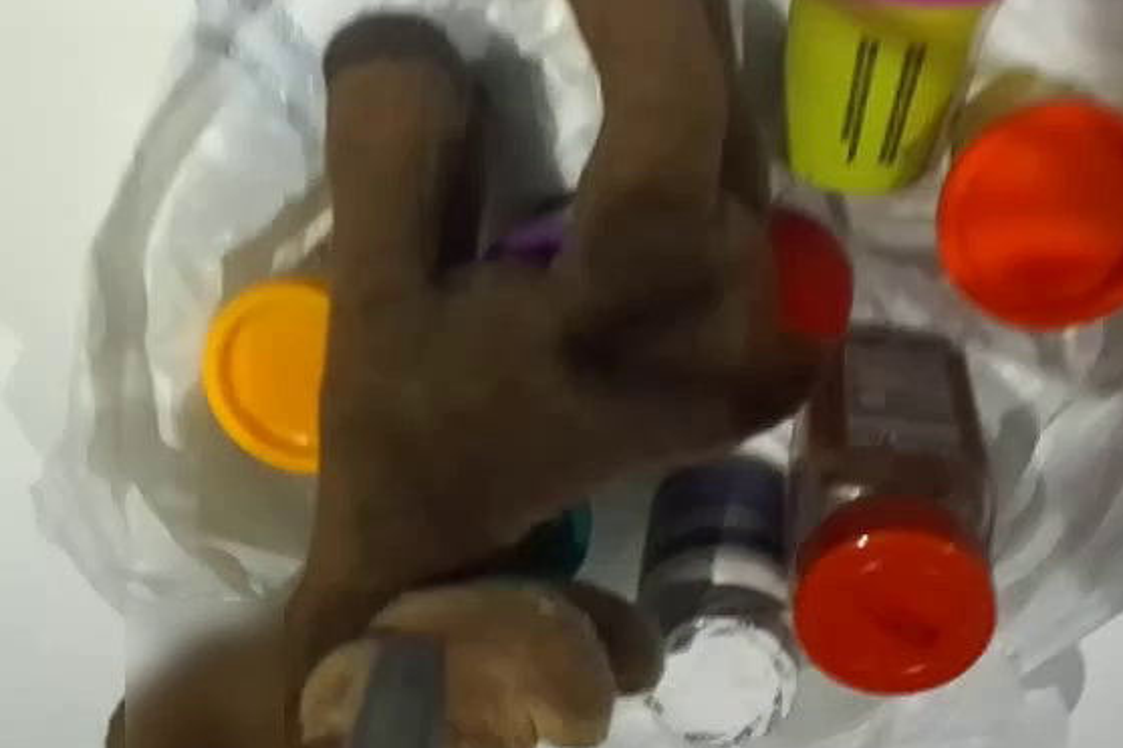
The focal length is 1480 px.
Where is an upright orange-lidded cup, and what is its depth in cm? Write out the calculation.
Position in the image: (1057, 210)
Endpoints: (1057, 99), (1057, 331)
Apparent size = 331 − 99 = 232 px
True size ≈ 5.4 cm
Depth = focal length × true size ÷ apparent size = 1480 × 5.4 ÷ 232 = 34.4 cm
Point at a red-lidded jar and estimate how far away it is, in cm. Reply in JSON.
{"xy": [896, 595], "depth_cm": 32.8}
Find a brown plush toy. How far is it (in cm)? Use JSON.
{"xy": [484, 396], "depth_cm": 28.7}
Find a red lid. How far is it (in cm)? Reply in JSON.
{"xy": [815, 279], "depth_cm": 36.5}
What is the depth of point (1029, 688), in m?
0.455
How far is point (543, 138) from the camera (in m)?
0.371
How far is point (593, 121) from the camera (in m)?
0.372
